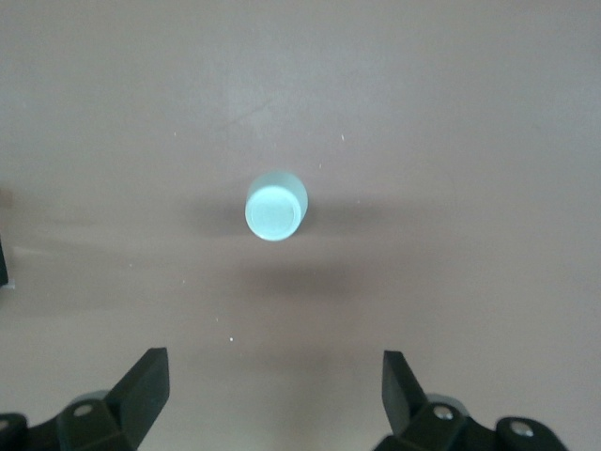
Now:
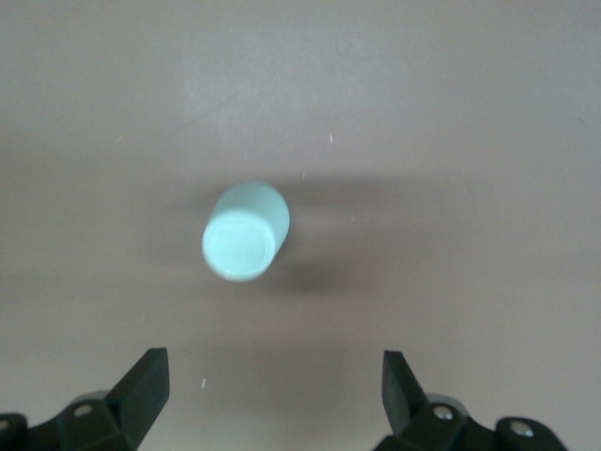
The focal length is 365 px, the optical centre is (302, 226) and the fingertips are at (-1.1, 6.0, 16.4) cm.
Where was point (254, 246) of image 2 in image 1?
[285, 214]
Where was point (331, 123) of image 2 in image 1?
[343, 125]
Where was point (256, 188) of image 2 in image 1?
[283, 175]
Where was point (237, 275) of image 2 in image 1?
[270, 238]
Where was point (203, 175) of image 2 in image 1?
[240, 164]
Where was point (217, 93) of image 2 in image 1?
[254, 99]
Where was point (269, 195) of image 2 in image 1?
[295, 180]
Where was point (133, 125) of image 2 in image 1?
[187, 123]
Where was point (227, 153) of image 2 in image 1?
[260, 147]
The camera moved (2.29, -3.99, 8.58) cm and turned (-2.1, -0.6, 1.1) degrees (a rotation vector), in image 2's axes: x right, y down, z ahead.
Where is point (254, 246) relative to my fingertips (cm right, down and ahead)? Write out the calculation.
In image 1: (285, 214)
Lens distortion: small
With the camera's turn undone = (285, 214) rotated by (2.1, 0.6, -1.1) degrees = (288, 201)
Shift in y = 201 − 246 = -45 px
Pixels from centre = 201 − 226 = -25 px
Depth = (focal length × move down − pixels from centre × move ahead) ÷ shift = (365 × (-3.99) − (-25) × 8.58) ÷ (-45) = (-1456.35 − (-214.5)) ÷ (-45) = -1241.85 ÷ (-45) = 27.6 cm
Right of the camera = (x − centre x) × depth ÷ focal length = (254 − 302) × 27.6 ÷ 365 = -3.6 cm
Down from the camera = (y − centre y) × depth ÷ focal length = (246 − 226) × 27.6 ÷ 365 = 1.5 cm
Offset = (right, down, depth) − fingertips = (-3.6, 1.5, 27.6) − (-1.1, 6.0, 16.4) = (-2.5, -4.5, 11.2) cm
Would the fingertips close on that exact spot? no
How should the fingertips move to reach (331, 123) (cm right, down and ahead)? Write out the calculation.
In image 1: (343, 125)
Lens distortion: small
With the camera's turn undone = (343, 125) rotated by (2.1, 0.6, -1.1) degrees = (345, 109)
Shift in x = 345 − 331 = 14 px
Pixels from centre = 345 − 302 = 43 px
Depth = (focal length × move right − pixels from centre × move ahead) ÷ shift = (365 × 2.29 − 43 × 8.58) ÷ 14 = (835.85 − 368.94) ÷ 14 = 466.91 ÷ 14 = 33.4 cm
Right of the camera = (x − centre x) × depth ÷ focal length = (331 − 302) × 33.4 ÷ 365 = 2.7 cm
Down from the camera = (y − centre y) × depth ÷ focal length = (123 − 226) × 33.4 ÷ 365 = -9.4 cm
Offset = (right, down, depth) − fingertips = (2.7, -9.4, 33.4) − (-1.1, 6.0, 16.4) = (3.8, -15.4, 17.0) cm
Would the fingertips close on that exact spot? no
